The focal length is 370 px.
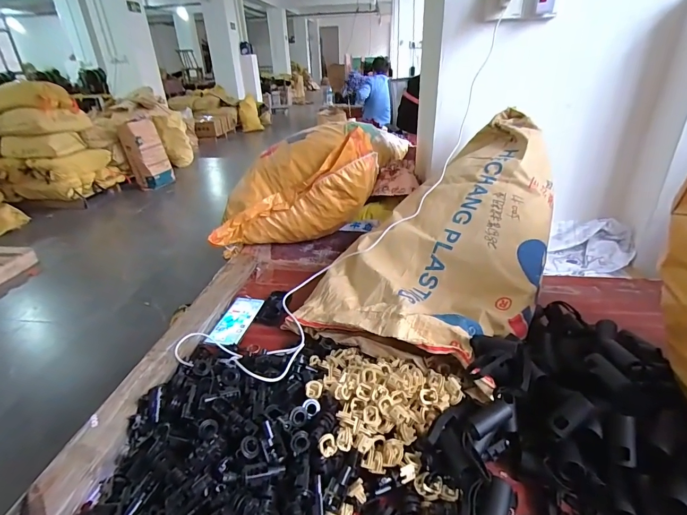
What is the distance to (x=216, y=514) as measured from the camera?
0.418 metres

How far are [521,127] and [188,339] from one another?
887 mm

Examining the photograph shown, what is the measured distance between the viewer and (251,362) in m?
0.612

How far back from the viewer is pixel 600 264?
40.84 inches

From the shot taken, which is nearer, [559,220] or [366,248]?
[366,248]

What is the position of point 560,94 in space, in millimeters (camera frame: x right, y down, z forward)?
(620, -465, 1050)

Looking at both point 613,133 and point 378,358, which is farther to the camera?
point 613,133

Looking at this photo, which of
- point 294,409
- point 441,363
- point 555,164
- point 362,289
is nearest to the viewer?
point 294,409

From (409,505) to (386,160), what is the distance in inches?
46.33

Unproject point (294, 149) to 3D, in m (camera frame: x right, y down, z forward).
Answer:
(-0.137, -0.304, 1.038)

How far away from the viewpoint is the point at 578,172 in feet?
3.722

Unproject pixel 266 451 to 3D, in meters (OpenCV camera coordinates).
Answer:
(-0.102, 0.256, 0.486)

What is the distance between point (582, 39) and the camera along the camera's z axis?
96.9 centimetres

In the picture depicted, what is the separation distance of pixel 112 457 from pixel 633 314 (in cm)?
103.6

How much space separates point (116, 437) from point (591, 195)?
4.438 feet

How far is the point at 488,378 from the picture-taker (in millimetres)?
561

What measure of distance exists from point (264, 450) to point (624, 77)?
4.134 feet

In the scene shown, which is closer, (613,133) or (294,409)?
(294,409)

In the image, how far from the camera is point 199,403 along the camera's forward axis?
1.785 ft

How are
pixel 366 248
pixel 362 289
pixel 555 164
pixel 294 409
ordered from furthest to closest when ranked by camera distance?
1. pixel 555 164
2. pixel 366 248
3. pixel 362 289
4. pixel 294 409

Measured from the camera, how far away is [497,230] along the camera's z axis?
74.3cm

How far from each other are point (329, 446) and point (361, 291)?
32.9 cm

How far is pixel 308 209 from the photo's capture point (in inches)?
40.89
